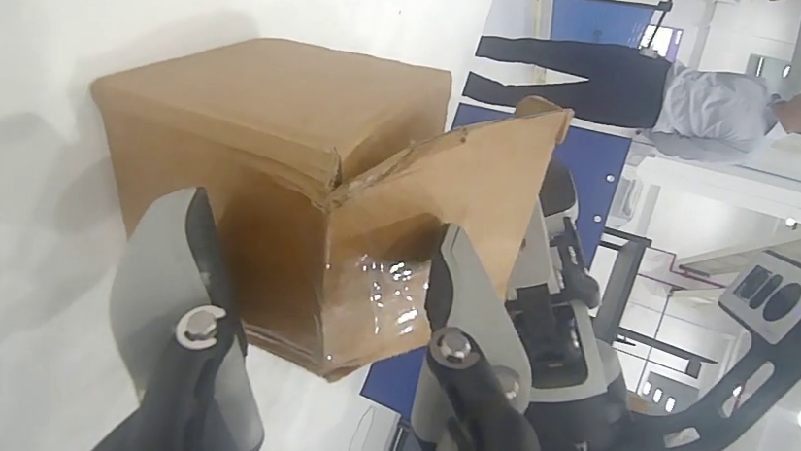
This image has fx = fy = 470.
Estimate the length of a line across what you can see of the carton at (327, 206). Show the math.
Actual size ≈ 13.9 cm
Opposite edges: (105, 132), (511, 267)
Size in pixels = √((511 - 105)² + (267 - 132)²) = 428 px
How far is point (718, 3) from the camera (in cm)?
426.9
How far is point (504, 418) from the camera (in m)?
0.078
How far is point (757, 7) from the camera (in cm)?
421.4
